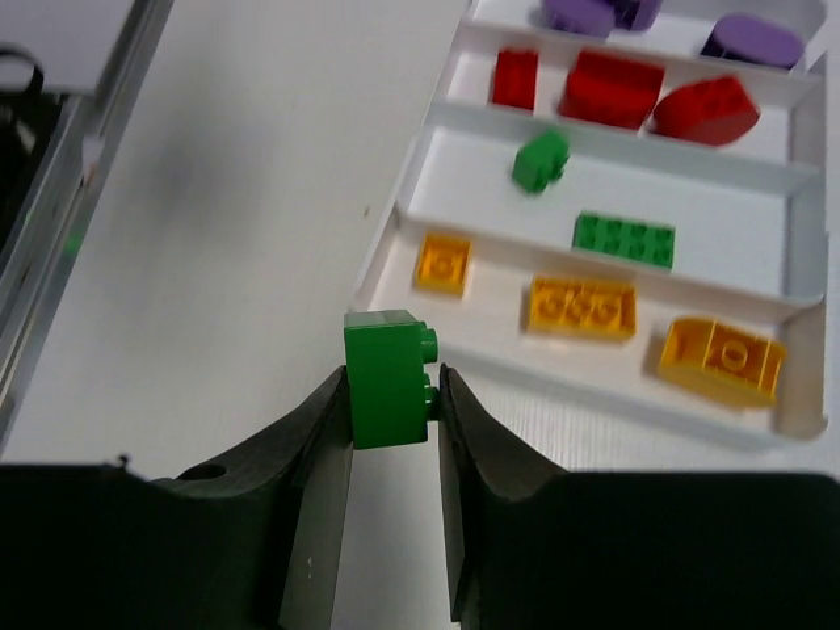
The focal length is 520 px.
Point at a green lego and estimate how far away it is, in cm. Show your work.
Pixel: (387, 378)
Edges: (349, 382), (429, 375)
Apparent size = √((429 − 349)² + (382 − 375)²) = 80 px
True size ≈ 2.0 cm
Depth = focal length × true size ÷ apparent size = 520 × 2.0 ÷ 80 = 13.0 cm
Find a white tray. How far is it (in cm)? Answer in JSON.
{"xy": [735, 197], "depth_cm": 36.0}
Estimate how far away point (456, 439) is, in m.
0.10
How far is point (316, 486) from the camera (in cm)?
8.5
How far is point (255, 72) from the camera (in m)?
0.43
